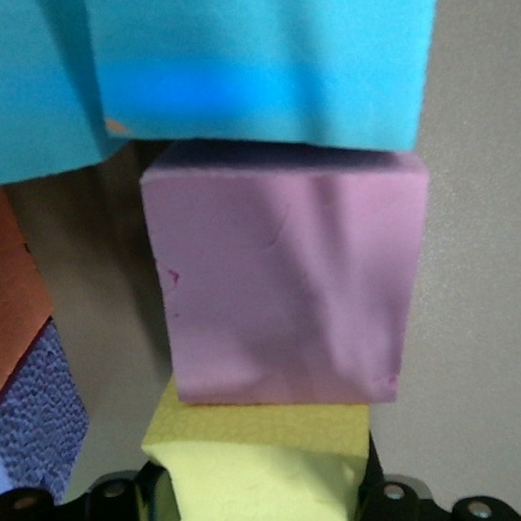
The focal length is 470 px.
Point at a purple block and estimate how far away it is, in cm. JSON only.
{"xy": [25, 445], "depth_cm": 15.4}
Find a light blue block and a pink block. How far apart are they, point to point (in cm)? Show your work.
Light blue block: pixel (317, 69), depth ≈ 8.4 cm
Pink block: pixel (288, 243), depth ≈ 10.2 cm
Offset across the image ≈ 3.1 cm
Depth offset = 10.2 - 8.4 = 1.8 cm
Straight-line distance = √(offset across the image² + depth offset²) = √(3.1² + 1.8²) = 3.6 cm
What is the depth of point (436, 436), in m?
0.21
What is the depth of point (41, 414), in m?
0.17
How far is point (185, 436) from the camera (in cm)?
11.8
